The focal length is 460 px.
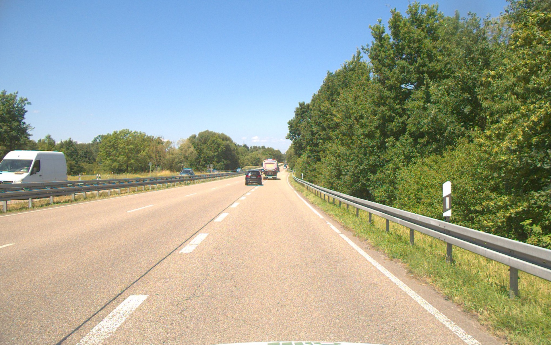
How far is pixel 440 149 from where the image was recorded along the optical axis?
1715 cm

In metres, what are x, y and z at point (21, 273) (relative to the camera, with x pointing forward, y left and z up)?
(7.08, 3.95, -1.51)

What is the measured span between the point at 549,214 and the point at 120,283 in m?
7.61

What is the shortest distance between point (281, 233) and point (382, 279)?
528 cm

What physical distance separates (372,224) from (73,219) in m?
9.56

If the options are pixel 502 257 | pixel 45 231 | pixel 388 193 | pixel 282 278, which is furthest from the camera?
pixel 388 193

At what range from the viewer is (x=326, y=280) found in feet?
22.0

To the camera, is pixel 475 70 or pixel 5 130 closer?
pixel 475 70

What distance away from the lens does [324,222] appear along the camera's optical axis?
576 inches

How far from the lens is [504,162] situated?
9.54 meters

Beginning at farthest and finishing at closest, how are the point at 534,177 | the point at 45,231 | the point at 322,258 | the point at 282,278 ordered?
the point at 45,231, the point at 534,177, the point at 322,258, the point at 282,278

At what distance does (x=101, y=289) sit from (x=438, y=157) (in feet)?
39.2

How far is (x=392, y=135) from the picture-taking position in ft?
71.4

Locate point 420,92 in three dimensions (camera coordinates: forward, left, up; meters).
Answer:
(19.63, -5.96, 3.13)

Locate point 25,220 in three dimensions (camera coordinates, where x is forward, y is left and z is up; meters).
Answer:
(14.68, 8.04, -1.54)

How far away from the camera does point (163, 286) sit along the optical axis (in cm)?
630

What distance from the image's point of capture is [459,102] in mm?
16620

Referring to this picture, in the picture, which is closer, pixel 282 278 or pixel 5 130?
pixel 282 278

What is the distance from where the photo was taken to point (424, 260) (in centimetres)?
730

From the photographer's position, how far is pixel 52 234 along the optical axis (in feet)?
37.5

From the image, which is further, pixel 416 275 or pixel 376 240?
pixel 376 240

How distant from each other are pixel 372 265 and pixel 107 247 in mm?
5379

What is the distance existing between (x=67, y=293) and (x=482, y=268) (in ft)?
20.3
